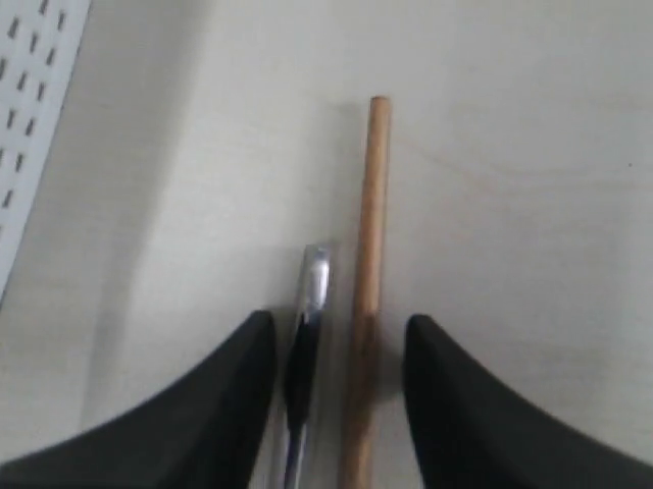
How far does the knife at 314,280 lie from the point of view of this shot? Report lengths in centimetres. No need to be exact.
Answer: 12 cm or so.
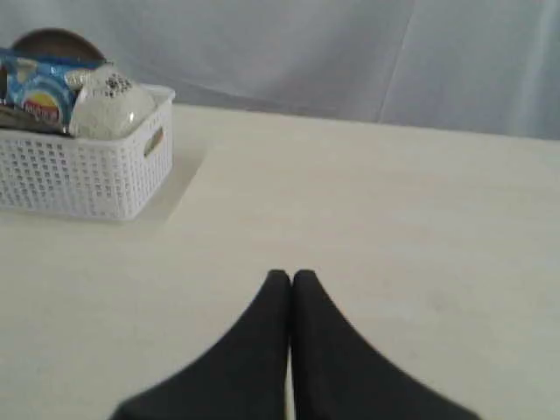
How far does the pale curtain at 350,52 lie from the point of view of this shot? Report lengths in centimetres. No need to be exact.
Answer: 97 cm or so.
